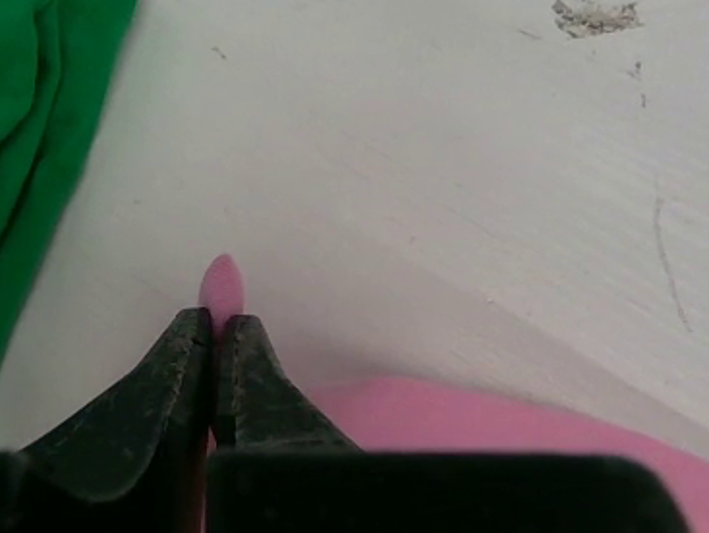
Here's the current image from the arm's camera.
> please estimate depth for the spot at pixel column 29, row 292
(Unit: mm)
233 mm
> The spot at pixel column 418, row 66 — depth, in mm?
249 mm
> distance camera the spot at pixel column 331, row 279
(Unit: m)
0.235 m
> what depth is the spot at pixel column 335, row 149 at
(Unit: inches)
9.6 in
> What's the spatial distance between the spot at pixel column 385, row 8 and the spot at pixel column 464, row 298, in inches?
3.9 in
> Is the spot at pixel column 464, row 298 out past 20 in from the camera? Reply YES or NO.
NO
